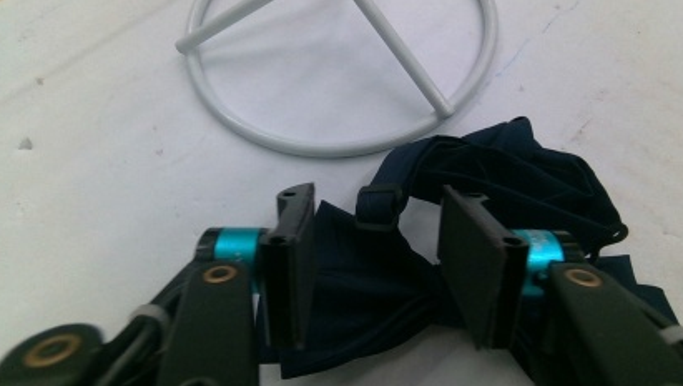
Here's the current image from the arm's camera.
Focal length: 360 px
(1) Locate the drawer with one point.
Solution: I can't see the drawer here.
